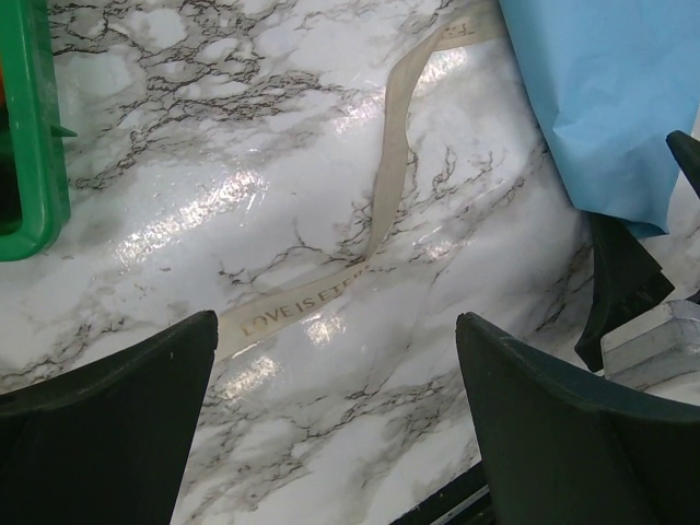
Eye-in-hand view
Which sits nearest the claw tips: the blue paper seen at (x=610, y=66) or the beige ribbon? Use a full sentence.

Of the blue paper and the beige ribbon, the one the claw is nearest to is the beige ribbon.

